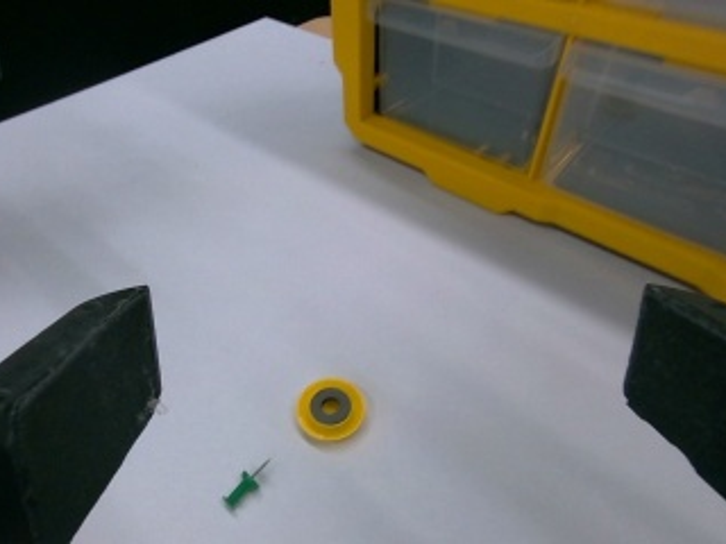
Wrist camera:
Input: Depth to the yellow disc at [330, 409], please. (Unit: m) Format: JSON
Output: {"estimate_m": 0.211}
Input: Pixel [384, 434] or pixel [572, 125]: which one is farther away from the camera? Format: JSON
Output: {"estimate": "pixel [572, 125]"}
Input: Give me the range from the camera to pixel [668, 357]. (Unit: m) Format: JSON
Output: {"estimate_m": 0.083}
